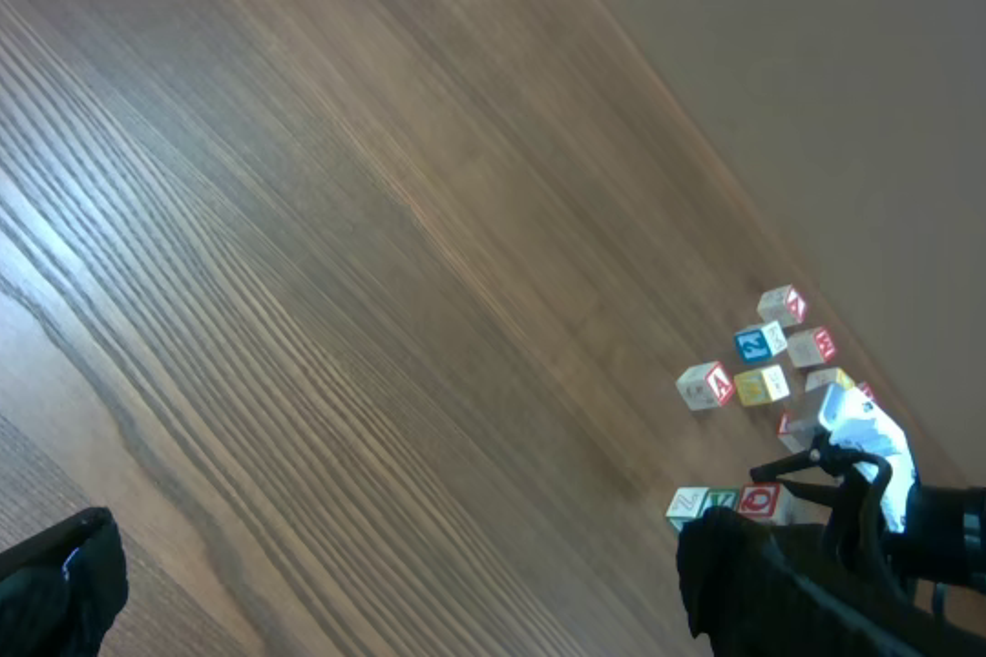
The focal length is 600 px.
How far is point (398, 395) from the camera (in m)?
0.395
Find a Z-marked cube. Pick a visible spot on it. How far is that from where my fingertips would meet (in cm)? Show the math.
Where the fingertips would meet: pixel (407, 539), depth ≈ 9.5 cm
Z-marked cube: pixel (705, 382), depth ≈ 49.9 cm
Forward = object depth − fingertip depth = 49.9 − 9.5 = 40.4 cm
Right of the fingertips ≈ 24.8 cm
Down from the fingertips ≈ 1.1 cm
Total distance = √(forward² + right² + down²) = √(40.4² + 24.8² + 1.1²) = 47.4 cm
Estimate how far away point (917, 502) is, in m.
0.353
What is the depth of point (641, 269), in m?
0.538
